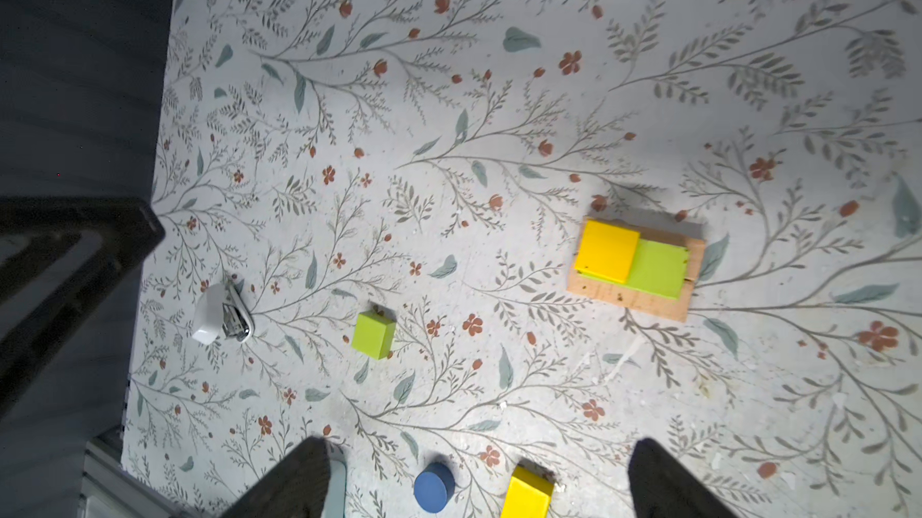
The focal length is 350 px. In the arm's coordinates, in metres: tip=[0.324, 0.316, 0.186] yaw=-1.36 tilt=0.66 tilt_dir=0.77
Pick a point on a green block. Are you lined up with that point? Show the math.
Green block: pixel (658, 269)
Where the gripper would land if it went straight down: (566, 350)
Gap right in the image ≈ 0.059 m
Gap up in the image ≈ 0.053 m
Image right, in the arm's axes = (cos(yaw), sin(yaw)) = (cos(-1.36), sin(-1.36)) = (0.209, -0.978)
Image up, in the arm's axes = (-sin(yaw), cos(yaw)) = (0.978, 0.209)
Move = gap right * image right + gap up * image up = 0.059 * (0.209, -0.978) + 0.053 * (0.978, 0.209) = (0.064, -0.047) m
Goal = tip + move = (0.324, 0.316) + (0.064, -0.047) = (0.388, 0.269) m
Length of the move = sqrt(0.064^2 + (-0.047)^2) = 0.079 m
Lined up (within 0.02 m)? 0.079 >= 0.02, so no
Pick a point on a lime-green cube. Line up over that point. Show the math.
Lime-green cube: pixel (374, 327)
Where the gripper would land if it went straight down: (566, 350)
Gap right in the image ≈ -0.158 m
Gap up in the image ≈ 0.012 m
Image right, in the arm's axes = (cos(yaw), sin(yaw)) = (cos(-1.36), sin(-1.36)) = (0.209, -0.978)
Image up, in the arm's axes = (-sin(yaw), cos(yaw)) = (0.978, 0.209)
Move = gap right * image right + gap up * image up = -0.158 * (0.209, -0.978) + 0.012 * (0.978, 0.209) = (-0.021, 0.157) m
Goal = tip + move = (0.324, 0.316) + (-0.021, 0.157) = (0.303, 0.473) m
Length of the move = sqrt((-0.021)^2 + 0.157^2) = 0.158 m
Lined up already (within 0.02 m)? 0.158 >= 0.02, so no
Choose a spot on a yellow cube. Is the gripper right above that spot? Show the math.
Yellow cube: pixel (530, 491)
Where the gripper would land if it went straight down: (566, 350)
Gap right in the image ≈ -0.026 m
Gap up in the image ≈ -0.093 m
Image right, in the arm's axes = (cos(yaw), sin(yaw)) = (cos(-1.36), sin(-1.36)) = (0.209, -0.978)
Image up, in the arm's axes = (-sin(yaw), cos(yaw)) = (0.978, 0.209)
Move = gap right * image right + gap up * image up = -0.026 * (0.209, -0.978) + (-0.093) * (0.978, 0.209) = (-0.096, 0.006) m
Goal = tip + move = (0.324, 0.316) + (-0.096, 0.006) = (0.228, 0.322) m
Length of the move = sqrt((-0.096)^2 + 0.006^2) = 0.096 m
Lined up (within 0.02 m)? 0.096 >= 0.02, so no
